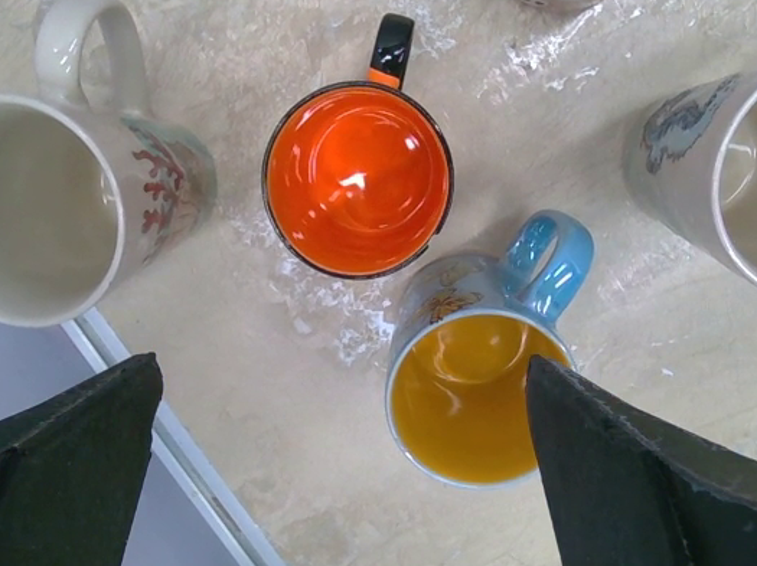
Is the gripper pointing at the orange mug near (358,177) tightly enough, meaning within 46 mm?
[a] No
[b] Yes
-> a
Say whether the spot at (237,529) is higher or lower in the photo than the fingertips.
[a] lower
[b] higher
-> a
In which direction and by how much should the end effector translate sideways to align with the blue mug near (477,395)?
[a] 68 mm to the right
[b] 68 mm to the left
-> a
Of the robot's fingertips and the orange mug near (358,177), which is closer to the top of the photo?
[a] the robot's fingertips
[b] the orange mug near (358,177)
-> b
